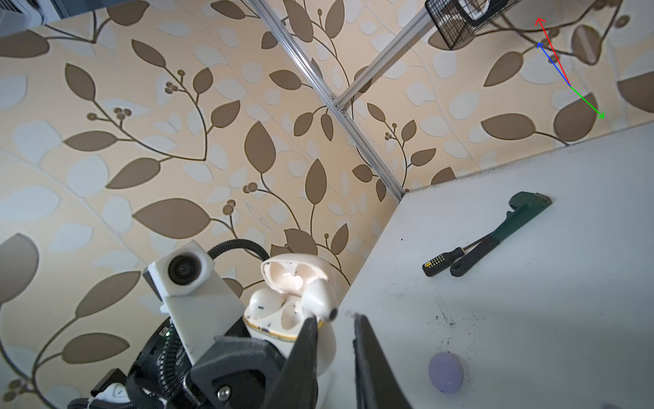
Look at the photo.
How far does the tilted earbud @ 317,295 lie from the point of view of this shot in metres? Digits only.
0.107
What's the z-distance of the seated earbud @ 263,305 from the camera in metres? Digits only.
0.122
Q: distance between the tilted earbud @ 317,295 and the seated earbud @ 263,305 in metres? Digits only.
0.035
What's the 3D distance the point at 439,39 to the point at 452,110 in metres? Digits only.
0.175
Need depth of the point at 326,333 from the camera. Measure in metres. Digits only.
0.109
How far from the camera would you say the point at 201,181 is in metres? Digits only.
0.609
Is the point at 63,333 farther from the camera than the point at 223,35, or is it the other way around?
point at 223,35
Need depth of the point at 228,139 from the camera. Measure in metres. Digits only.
0.666
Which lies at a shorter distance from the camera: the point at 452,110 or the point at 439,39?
point at 439,39
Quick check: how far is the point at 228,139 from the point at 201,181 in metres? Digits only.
0.140
